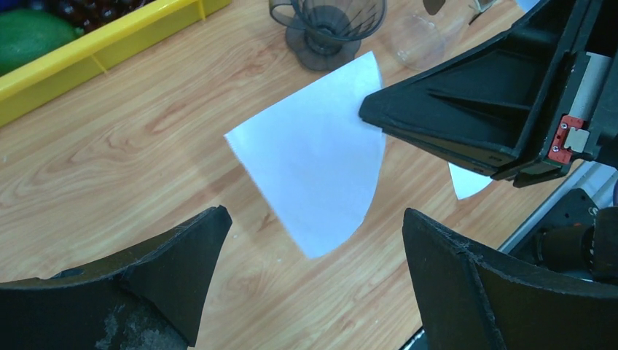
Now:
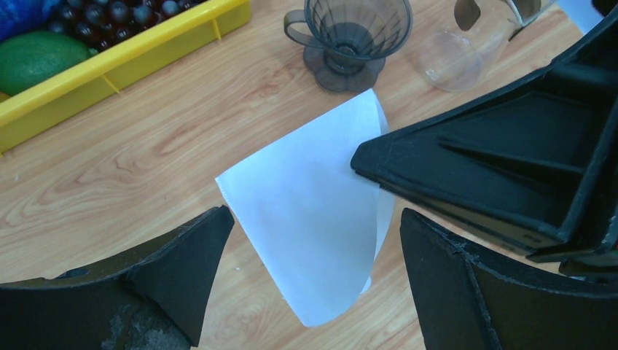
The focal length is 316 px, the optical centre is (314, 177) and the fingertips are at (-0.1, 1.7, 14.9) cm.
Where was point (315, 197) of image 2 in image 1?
[323, 143]
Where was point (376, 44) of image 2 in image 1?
[353, 26]
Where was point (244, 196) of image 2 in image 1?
[255, 148]
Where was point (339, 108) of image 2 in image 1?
[343, 67]
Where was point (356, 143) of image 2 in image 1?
[362, 96]
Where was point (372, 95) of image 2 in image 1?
[372, 56]
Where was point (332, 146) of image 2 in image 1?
[340, 100]
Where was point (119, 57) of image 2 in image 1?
[108, 37]
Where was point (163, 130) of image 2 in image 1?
[154, 109]
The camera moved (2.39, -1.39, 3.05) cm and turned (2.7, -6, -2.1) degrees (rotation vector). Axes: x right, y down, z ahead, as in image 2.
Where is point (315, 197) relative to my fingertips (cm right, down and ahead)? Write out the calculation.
Match in image 1: (323, 143)
Lens distortion: small
With the camera's turn undone = (323, 143) rotated by (-2.7, 6, 2.1) degrees = (357, 159)
Parallax in x = 357 − 315 = 42 px
Pixels from centre = 357 − 314 = 43 px
Depth = (focal length × move right − pixels from centre × move ahead) ÷ parallax = (316 × 2.39 − 43 × 3.05) ÷ 42 = (755.24 − 131.15) ÷ 42 = 624.09 ÷ 42 = 14.9 cm
Right of the camera = (x − centre x) × depth ÷ focal length = (315 − 314) × 14.9 ÷ 316 = 0.0 cm
Down from the camera = (y − centre y) × depth ÷ focal length = (197 − 177) × 14.9 ÷ 316 = 0.9 cm
From the fingertips = (right, down, depth) − fingertips = (0.0, 0.9, 14.9) − (-0.1, 1.7, 14.9) = (0.1, -0.8, 0.0) cm
Is that point where the fingertips would close? maybe
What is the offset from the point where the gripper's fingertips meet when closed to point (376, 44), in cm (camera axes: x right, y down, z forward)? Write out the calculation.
Match in image 1: (353, 26)
Lens distortion: small
With the camera's turn undone = (353, 26) rotated by (-2.7, 6, 2.1) degrees = (391, 43)
Parallax in x = 391 − 376 = 15 px
Pixels from centre = 391 − 314 = 77 px
Depth = (focal length × move right − pixels from centre × move ahead) ÷ parallax = (316 × 2.39 − 77 × 3.05) ÷ 15 = (755.24 − 234.85) ÷ 15 = 520.39 ÷ 15 = 34.7 cm
Right of the camera ≈ 6.8 cm
Down from the camera ≈ -14.8 cm
From the fingertips = (right, down, depth) − fingertips = (6.8, -14.8, 34.7) − (-0.1, 1.7, 14.9) = (6.9, -16.5, 19.8) cm
Is that point where the fingertips would close? no
